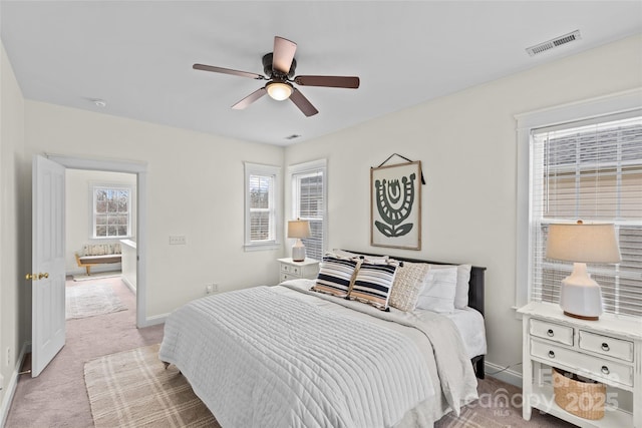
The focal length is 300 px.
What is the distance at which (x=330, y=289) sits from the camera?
10.1 feet

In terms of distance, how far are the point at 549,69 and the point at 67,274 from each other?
9.39 metres

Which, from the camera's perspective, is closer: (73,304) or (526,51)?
(526,51)

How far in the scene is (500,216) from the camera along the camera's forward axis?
2742 millimetres

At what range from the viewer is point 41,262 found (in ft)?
9.46

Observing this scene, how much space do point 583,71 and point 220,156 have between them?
14.0 ft

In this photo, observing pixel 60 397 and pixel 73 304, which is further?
pixel 73 304

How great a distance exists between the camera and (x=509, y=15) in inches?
74.1

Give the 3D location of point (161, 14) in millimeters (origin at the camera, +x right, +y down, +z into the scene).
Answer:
(-990, -1235, 1883)

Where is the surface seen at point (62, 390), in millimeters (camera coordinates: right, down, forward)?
(-2192, 1498, 2582)

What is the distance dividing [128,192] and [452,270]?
8.47 m

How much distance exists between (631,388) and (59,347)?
4.95 m

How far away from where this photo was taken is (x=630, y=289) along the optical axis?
7.02ft

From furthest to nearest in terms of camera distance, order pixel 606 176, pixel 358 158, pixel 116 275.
1. pixel 116 275
2. pixel 358 158
3. pixel 606 176

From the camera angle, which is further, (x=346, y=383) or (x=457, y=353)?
(x=457, y=353)

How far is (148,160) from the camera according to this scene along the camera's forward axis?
4043 millimetres

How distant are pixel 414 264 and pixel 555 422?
1.47m

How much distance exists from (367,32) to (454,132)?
4.94 feet

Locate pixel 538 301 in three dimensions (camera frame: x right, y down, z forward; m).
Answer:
(1.82, 0.73, 2.55)

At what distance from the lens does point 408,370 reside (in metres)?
1.85

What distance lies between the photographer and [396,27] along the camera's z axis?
2.02 metres

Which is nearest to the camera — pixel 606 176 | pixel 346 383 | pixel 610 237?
pixel 346 383

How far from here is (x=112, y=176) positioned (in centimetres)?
793
